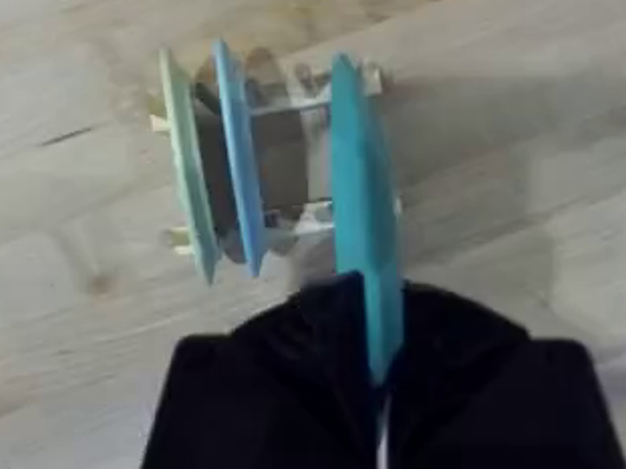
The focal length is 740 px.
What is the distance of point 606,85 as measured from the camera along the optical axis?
403 mm

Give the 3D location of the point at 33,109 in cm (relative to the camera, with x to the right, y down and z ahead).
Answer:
(-15.6, -7.0, 42.8)

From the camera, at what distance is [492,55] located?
407 mm

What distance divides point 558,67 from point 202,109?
199 mm

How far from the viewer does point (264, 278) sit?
421 millimetres

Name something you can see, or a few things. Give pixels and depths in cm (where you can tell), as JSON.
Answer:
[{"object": "dish rack", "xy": [306, 153], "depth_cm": 41.5}, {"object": "blue plate", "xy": [238, 153], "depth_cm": 30.1}, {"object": "turquoise plate", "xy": [365, 214]}, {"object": "pale green plate", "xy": [188, 162], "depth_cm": 30.4}]

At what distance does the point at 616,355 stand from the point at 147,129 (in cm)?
29.5

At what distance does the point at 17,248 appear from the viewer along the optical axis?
43.1 centimetres

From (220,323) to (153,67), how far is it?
14.9 centimetres

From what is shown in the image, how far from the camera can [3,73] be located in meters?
0.43

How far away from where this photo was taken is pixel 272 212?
0.41 meters

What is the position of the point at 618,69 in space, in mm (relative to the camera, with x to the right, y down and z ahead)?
(172, -93, 402)

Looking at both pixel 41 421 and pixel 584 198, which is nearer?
pixel 584 198

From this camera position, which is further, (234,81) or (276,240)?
(276,240)

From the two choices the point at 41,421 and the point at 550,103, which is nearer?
the point at 550,103

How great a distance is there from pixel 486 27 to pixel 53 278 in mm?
282

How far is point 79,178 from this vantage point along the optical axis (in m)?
0.43

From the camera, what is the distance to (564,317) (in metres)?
0.41
